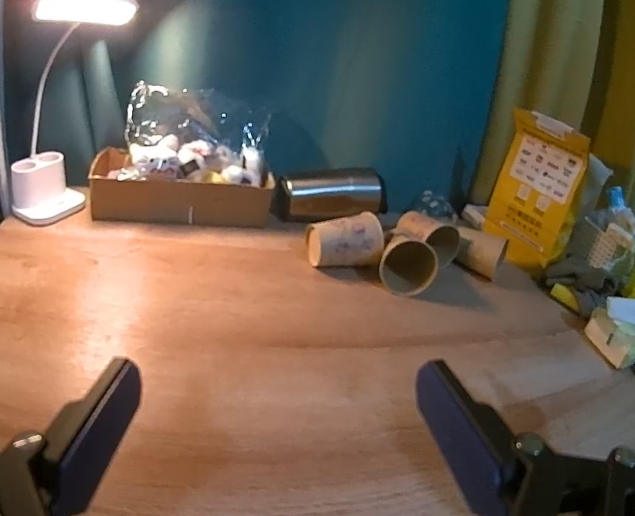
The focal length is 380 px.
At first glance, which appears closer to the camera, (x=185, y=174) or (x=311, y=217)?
(x=185, y=174)

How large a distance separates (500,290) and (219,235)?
42.1 cm

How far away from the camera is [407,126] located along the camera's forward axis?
0.638m

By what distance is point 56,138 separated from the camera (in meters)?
0.459

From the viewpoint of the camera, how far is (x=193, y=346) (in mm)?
321

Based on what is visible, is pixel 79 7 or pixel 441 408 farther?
pixel 79 7

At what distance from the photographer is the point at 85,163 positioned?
1.667 feet

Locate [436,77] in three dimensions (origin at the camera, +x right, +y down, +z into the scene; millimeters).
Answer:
(217, -317, 598)

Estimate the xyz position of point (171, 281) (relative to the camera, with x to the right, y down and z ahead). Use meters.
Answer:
(-0.159, 0.026, 0.394)

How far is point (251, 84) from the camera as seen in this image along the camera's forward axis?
539 mm

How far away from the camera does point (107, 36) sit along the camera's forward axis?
1.333 feet

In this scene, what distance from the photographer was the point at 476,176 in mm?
750

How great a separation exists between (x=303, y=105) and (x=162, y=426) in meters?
0.520

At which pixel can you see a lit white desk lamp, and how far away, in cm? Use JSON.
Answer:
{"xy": [38, 184], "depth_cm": 42.5}

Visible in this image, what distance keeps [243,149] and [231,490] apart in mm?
473

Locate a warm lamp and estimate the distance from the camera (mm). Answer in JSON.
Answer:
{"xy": [84, 5], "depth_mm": 318}

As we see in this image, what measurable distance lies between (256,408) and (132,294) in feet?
0.598

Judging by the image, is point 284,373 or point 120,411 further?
point 284,373

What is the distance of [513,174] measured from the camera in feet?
1.967
